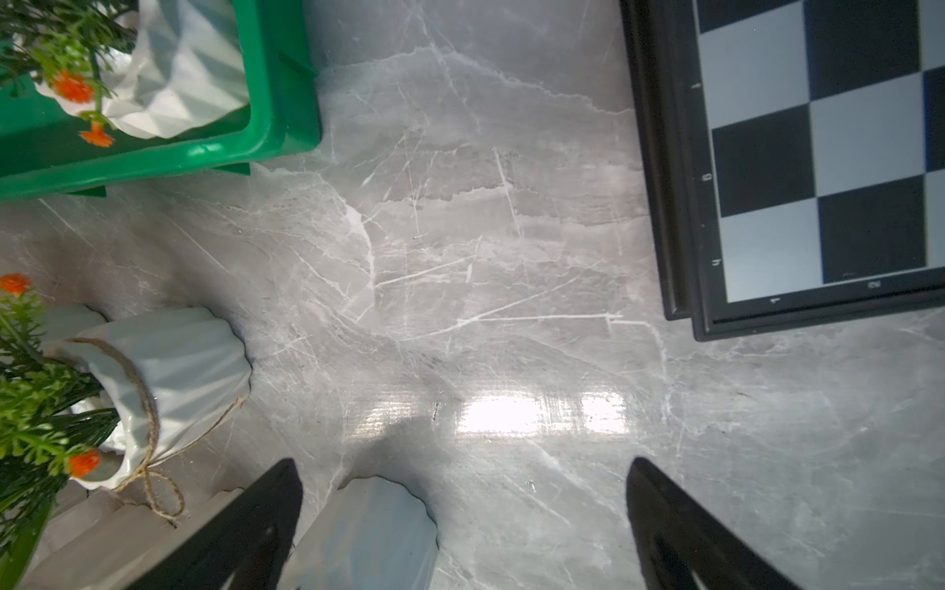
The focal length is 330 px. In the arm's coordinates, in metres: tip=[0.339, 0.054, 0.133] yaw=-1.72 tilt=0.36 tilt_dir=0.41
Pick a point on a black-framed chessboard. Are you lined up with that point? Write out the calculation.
Black-framed chessboard: at (789, 97)
Where the gripper would land: (502, 341)
Offset right in the image ~ 0.116 m
Offset up in the image ~ 0.116 m
Image right, in the arm's axes = (cos(yaw), sin(yaw)) = (cos(-1.72), sin(-1.72)) = (-0.149, -0.989)
Image up, in the arm's axes = (-sin(yaw), cos(yaw)) = (0.989, -0.149)
Move = offset right * image right + offset up * image up = 0.116 * (-0.149, -0.989) + 0.116 * (0.989, -0.149) = (0.097, -0.132) m
Goal = tip + move = (0.339, 0.054) + (0.097, -0.132) = (0.436, -0.078) m
Length of the move = sqrt(0.097**2 + (-0.132)**2) = 0.164 m
Lined up (within 0.02 m)? 0.164 >= 0.02, so no
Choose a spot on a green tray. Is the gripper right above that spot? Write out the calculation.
Green tray: at (277, 130)
Where the gripper would land: (502, 341)
Offset right in the image ~ -0.103 m
Offset up in the image ~ 0.109 m
Image right, in the arm's axes = (cos(yaw), sin(yaw)) = (cos(-1.72), sin(-1.72)) = (-0.149, -0.989)
Image up, in the arm's axes = (-sin(yaw), cos(yaw)) = (0.989, -0.149)
Move = offset right * image right + offset up * image up = -0.103 * (-0.149, -0.989) + 0.109 * (0.989, -0.149) = (0.123, 0.086) m
Goal = tip + move = (0.339, 0.054) + (0.123, 0.086) = (0.462, 0.140) m
Length of the move = sqrt(0.123**2 + 0.086**2) = 0.150 m
Lined up (within 0.02 m)? 0.150 >= 0.02, so no
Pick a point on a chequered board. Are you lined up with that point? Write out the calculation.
Chequered board: at (825, 74)
Where the gripper would land: (502, 341)
Offset right in the image ~ 0.127 m
Offset up in the image ~ 0.123 m
Image right, in the arm's axes = (cos(yaw), sin(yaw)) = (cos(-1.72), sin(-1.72)) = (-0.149, -0.989)
Image up, in the arm's axes = (-sin(yaw), cos(yaw)) = (0.989, -0.149)
Move = offset right * image right + offset up * image up = 0.127 * (-0.149, -0.989) + 0.123 * (0.989, -0.149) = (0.103, -0.144) m
Goal = tip + move = (0.339, 0.054) + (0.103, -0.144) = (0.442, -0.090) m
Length of the move = sqrt(0.103**2 + (-0.144)**2) = 0.177 m
Lined up (within 0.02 m)? 0.177 >= 0.02, so no
